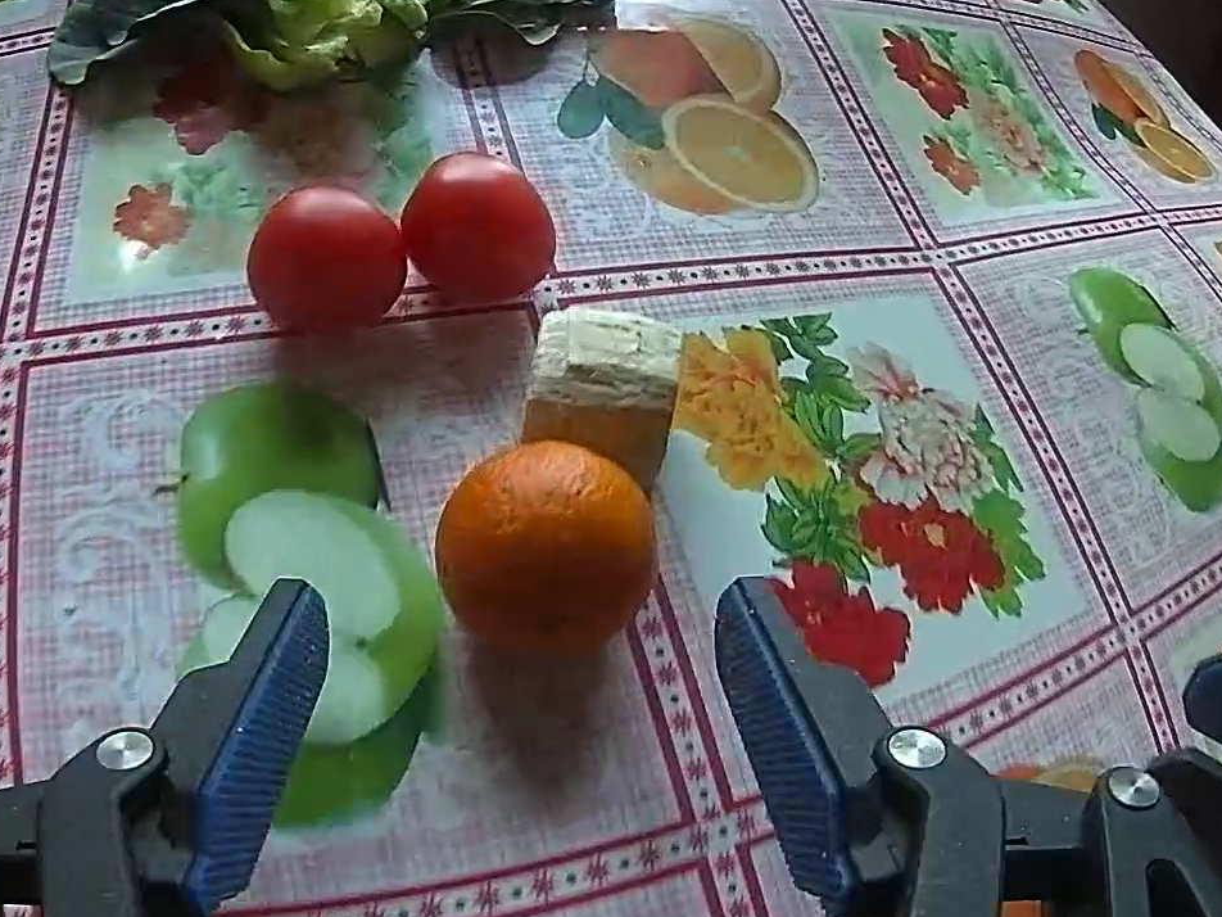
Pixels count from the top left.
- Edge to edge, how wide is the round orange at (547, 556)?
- 3.4 centimetres
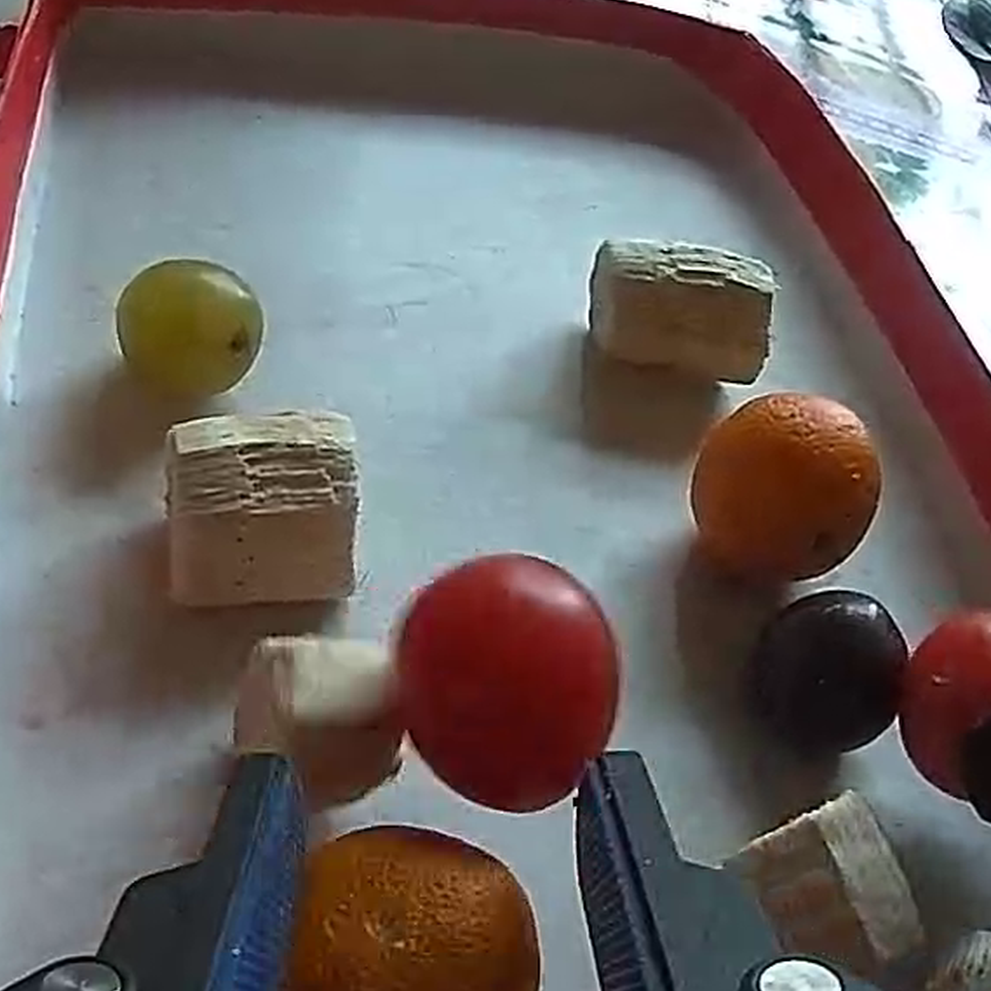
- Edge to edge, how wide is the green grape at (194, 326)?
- 2.7 centimetres
